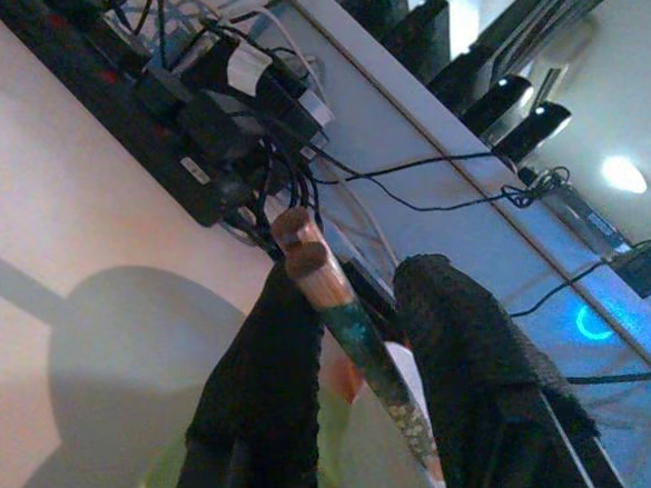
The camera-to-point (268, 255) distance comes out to 15.9 inches.
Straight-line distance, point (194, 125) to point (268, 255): 5.4 inches.
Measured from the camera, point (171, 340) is 8.1 inches away.
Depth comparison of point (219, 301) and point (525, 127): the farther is point (525, 127).
